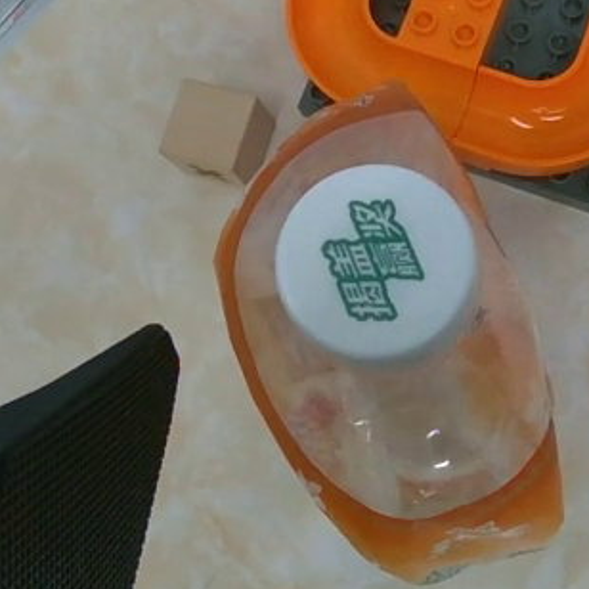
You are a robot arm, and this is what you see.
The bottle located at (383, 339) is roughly 5.8 centimetres across.
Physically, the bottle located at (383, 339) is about 9.9 centimetres in length.
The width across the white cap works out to 2.8 centimetres.
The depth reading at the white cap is 11.7 centimetres.
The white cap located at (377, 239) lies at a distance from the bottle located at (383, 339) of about 1.4 centimetres.
